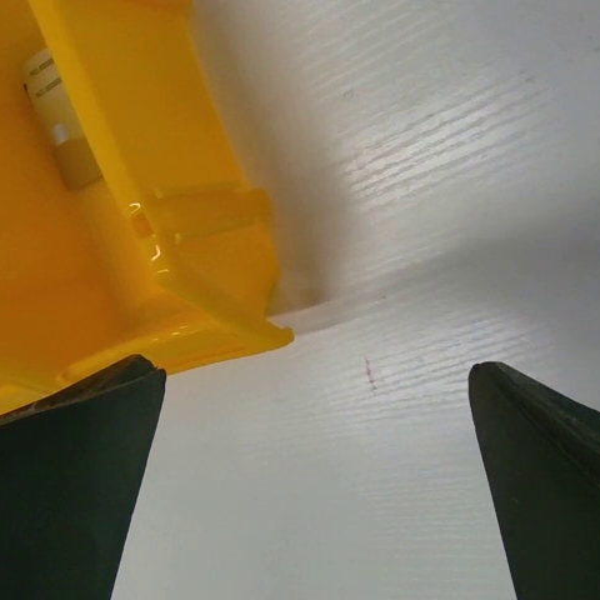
- As the camera sees it, are both 'the gripper isn't left of the gold card at (63, 125)' and 'the gold card at (63, 125) isn't right of the gripper' true?
- Yes
- As a diptych made by cutting this image in two, which panel shows the gold card at (63, 125), left or right?
- Left
